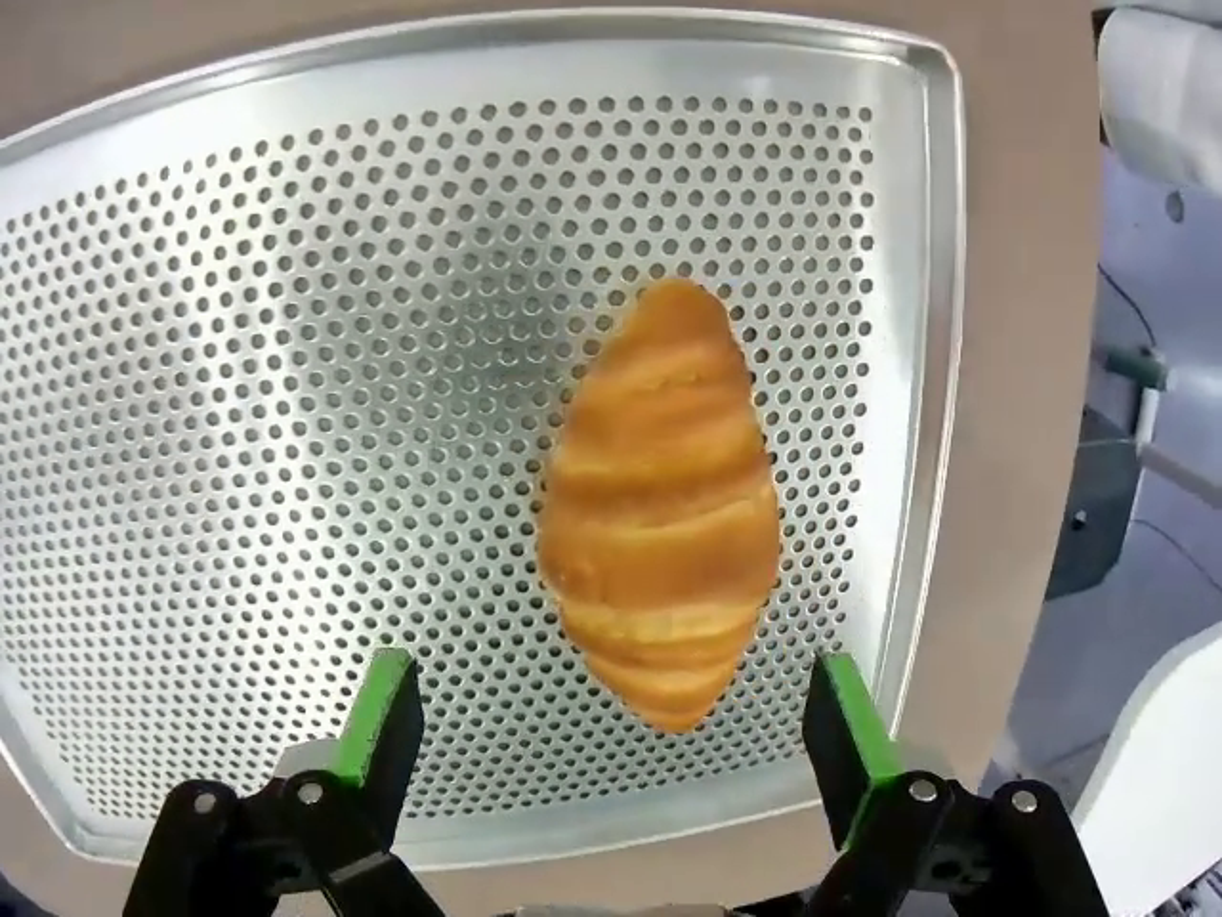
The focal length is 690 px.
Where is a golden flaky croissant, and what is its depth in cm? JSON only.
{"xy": [659, 526], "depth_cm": 17.5}
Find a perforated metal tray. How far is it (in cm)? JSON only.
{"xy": [316, 277], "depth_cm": 17.9}
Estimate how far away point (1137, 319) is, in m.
1.274
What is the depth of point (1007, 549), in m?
0.260
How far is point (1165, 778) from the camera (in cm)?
40.5
